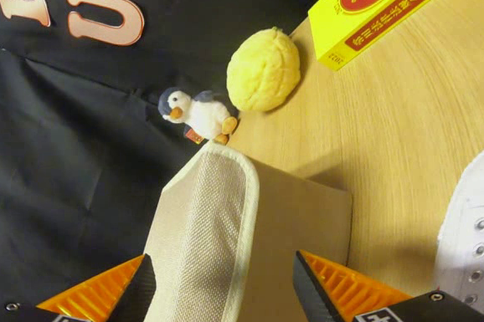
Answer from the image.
The breadth of the bumpy yellow ball is about 5 inches.
In this photo, of the toy penguin and the bumpy yellow ball, the more distant one is the toy penguin.
